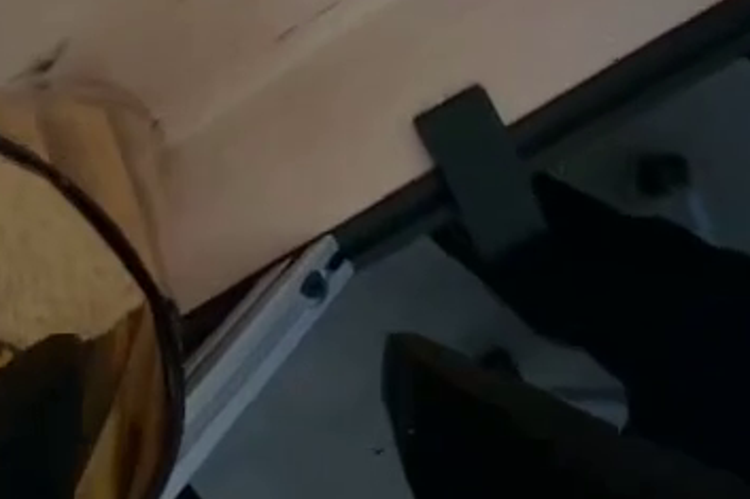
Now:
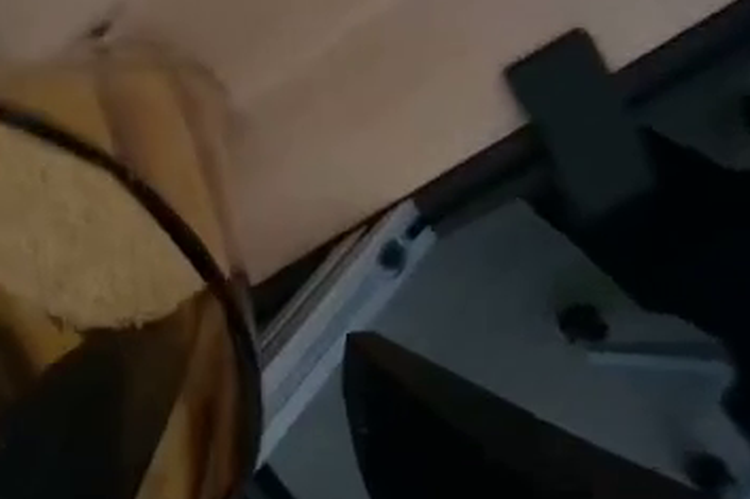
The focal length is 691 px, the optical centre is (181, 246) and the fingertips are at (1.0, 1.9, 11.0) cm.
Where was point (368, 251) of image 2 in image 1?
[292, 282]
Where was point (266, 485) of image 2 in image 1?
out of view
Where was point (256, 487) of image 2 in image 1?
out of view
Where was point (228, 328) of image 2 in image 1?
[159, 345]
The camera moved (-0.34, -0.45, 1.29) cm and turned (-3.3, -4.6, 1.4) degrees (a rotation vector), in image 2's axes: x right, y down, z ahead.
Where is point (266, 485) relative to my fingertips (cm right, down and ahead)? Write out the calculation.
Match in image 1: out of view, so can't triangulate
Depth ≈ 29.0 cm
Right of the camera = (x − centre x) × depth / focal length = (266 − 181) × 29.0 / 691 = 3.6 cm
Down from the camera = (y − centre y) × depth / focal length = (485 − 246) × 29.0 / 691 = 10.0 cm
Offset = (right, down, depth) − fingertips = (3.6, 10.0, 29.0) − (1.0, 1.9, 11.0) = (2.6, 8.1, 18.0) cm
Between the fingers? no
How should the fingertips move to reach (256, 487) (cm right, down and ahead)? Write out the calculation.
Match in image 1: out of view, so can't triangulate
Depth ≈ 28.4 cm
Right of the camera = (x − centre x) × depth / focal length = (256 − 181) × 28.4 / 691 = 3.1 cm
Down from the camera = (y − centre y) × depth / focal length = (487 − 246) × 28.4 / 691 = 9.9 cm
Offset = (right, down, depth) − fingertips = (3.1, 9.9, 28.4) − (1.0, 1.9, 11.0) = (2.1, 8.0, 17.4) cm
Between the fingers? no
